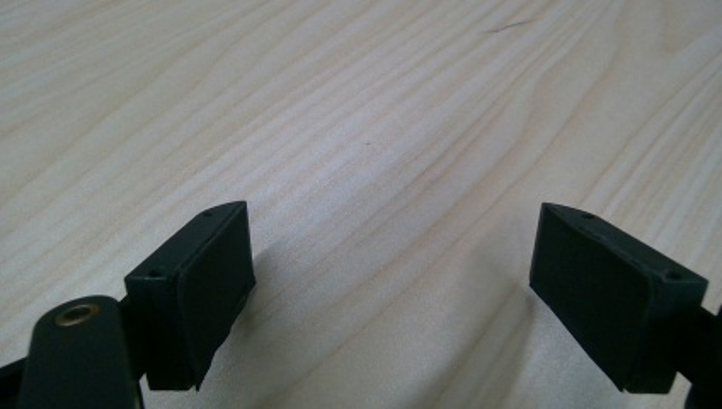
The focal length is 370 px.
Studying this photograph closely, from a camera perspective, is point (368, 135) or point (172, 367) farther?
point (368, 135)

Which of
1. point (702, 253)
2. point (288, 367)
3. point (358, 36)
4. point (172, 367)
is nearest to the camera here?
point (172, 367)

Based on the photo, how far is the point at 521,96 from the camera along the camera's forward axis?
139 mm

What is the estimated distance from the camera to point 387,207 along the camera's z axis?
11.5 cm

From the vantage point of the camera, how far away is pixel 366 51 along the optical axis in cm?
14.6

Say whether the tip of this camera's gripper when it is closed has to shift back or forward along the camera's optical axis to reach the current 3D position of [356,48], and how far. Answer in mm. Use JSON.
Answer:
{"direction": "forward", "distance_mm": 33}

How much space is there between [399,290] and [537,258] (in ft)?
0.12

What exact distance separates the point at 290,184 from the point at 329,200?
1.4cm

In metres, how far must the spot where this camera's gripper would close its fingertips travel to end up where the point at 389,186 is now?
0.01

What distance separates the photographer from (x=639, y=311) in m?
0.06

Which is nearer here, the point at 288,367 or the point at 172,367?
the point at 172,367

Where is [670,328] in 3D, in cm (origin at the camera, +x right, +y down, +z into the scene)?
(5.3, 2.1, 6.3)

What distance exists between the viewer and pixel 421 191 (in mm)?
118

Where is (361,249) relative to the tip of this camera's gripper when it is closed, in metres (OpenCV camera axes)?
(-0.009, 0.006, -0.006)

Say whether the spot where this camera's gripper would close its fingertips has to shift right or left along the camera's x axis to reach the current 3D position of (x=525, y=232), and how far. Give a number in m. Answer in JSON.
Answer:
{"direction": "right", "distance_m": 0.041}

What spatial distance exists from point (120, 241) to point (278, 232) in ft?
0.15

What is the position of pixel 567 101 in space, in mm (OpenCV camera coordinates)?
(78, -39, 139)

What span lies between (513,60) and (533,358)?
0.11 metres

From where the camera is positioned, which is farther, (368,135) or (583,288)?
(368,135)

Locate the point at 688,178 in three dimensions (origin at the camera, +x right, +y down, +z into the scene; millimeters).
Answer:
(112, -9, 126)

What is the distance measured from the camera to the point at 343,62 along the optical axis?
0.14 m

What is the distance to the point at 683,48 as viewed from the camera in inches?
6.19

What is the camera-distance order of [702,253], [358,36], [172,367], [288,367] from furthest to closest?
[358,36], [702,253], [288,367], [172,367]

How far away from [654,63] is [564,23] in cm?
4.0

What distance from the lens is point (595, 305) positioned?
7.3 centimetres

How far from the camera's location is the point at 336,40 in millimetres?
149

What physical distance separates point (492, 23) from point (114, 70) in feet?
0.50
